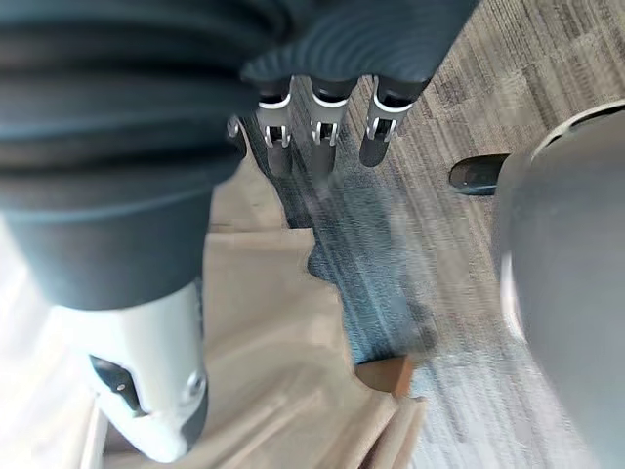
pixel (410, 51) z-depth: 8 cm
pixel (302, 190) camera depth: 67 cm
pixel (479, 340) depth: 61 cm
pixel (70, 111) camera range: 4 cm
